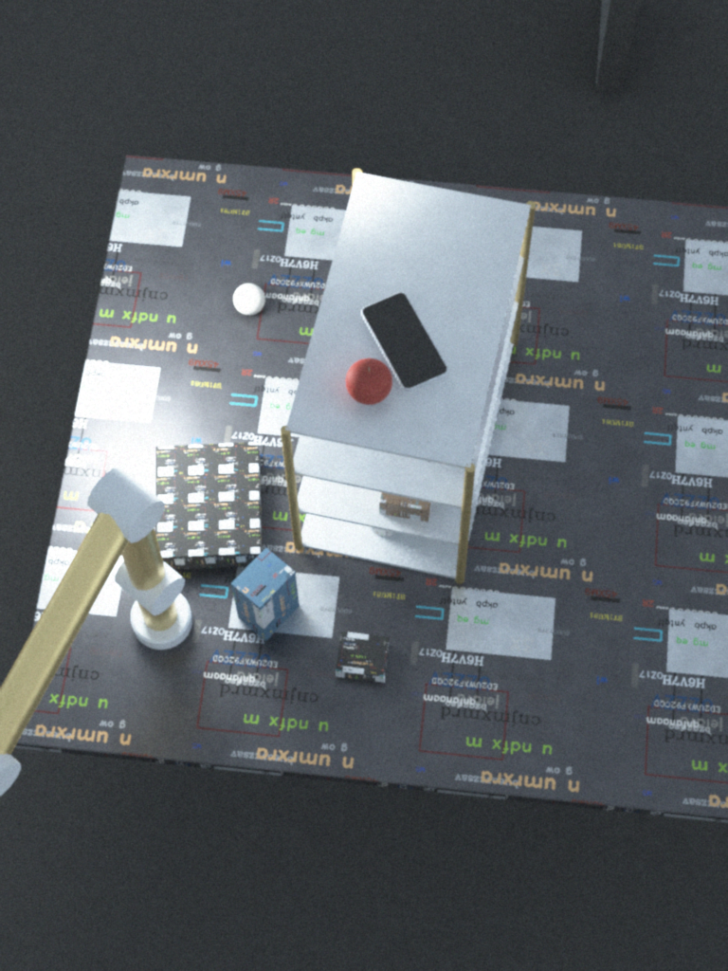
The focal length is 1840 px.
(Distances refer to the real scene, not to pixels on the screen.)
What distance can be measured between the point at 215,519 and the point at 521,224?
2.354 ft

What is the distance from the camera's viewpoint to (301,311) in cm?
334.1

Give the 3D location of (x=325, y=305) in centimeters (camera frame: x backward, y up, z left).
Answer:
(-283.4, 27.7, 5.9)

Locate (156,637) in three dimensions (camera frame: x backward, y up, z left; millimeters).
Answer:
(-3043, -252, 342)

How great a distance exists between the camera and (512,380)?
3.276 metres

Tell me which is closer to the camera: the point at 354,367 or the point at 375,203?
the point at 354,367

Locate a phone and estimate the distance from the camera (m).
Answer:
(404,341), 2.796 m

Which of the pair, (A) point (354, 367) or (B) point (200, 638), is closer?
(A) point (354, 367)

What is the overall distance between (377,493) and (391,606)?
0.682 feet

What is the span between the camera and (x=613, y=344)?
330.4 centimetres

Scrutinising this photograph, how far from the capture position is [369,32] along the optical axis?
14.958 ft

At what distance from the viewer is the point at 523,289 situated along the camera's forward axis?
313.0 centimetres

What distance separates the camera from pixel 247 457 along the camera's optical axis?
3.158 meters

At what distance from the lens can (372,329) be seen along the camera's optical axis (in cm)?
280.6

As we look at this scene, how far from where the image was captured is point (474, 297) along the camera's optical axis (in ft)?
9.307

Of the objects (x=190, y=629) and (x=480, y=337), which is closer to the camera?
(x=480, y=337)

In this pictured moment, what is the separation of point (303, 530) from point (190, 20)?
191.9 cm

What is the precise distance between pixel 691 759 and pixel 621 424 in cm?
61.2
